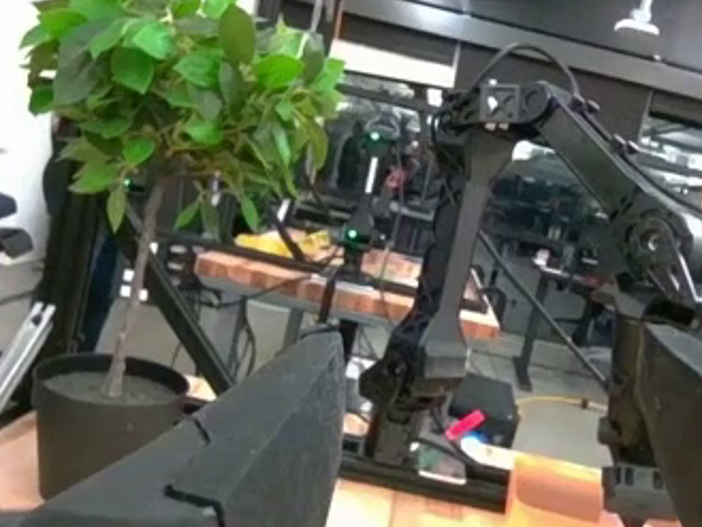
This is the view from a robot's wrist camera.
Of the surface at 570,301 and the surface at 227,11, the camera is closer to the surface at 227,11.
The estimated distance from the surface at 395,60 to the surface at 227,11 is 440.2 cm.
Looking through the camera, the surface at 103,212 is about 72.7 cm away.
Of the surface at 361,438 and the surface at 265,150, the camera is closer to the surface at 265,150.
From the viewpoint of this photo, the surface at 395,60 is 468.9 cm away.
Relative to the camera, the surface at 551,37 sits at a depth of 449.7 cm.
